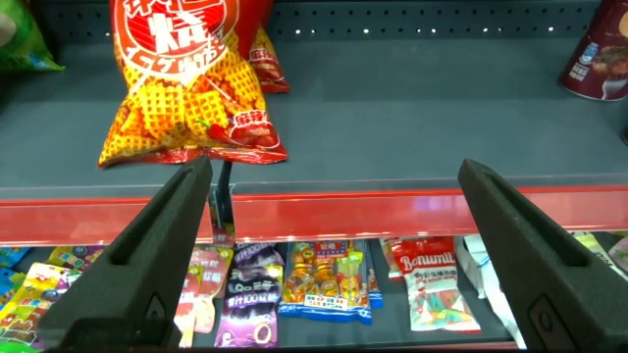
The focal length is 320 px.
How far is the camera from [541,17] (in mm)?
460

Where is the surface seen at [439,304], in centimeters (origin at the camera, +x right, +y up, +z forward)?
(23.4, -22.7, 58.8)

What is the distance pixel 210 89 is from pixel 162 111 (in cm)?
3.9

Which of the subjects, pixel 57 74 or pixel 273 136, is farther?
pixel 57 74

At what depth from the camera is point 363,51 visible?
43.4cm

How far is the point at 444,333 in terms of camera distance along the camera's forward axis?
1.848ft

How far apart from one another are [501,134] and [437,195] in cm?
11.7

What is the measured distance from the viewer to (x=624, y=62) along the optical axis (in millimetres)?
331

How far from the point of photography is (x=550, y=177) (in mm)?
270

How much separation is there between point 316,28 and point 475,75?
0.721 ft

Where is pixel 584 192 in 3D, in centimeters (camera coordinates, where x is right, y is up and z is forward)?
(22.7, -0.9, 26.5)

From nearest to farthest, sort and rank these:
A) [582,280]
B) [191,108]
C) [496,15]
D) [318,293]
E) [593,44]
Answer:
[582,280]
[191,108]
[593,44]
[496,15]
[318,293]

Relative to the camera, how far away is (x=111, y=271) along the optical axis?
0.073m

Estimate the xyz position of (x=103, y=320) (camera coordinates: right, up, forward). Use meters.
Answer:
(-0.041, -0.028, 0.063)

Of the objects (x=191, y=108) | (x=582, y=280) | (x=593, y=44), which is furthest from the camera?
(x=593, y=44)

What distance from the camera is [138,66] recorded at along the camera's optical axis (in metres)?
0.237

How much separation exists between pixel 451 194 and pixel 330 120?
13.5 cm

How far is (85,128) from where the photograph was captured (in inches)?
12.56

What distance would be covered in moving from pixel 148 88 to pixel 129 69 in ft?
0.074

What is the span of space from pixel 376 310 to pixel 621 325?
0.568 metres

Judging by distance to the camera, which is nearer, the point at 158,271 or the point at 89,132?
the point at 158,271

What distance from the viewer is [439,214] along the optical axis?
261mm

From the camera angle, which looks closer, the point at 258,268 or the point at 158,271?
the point at 158,271
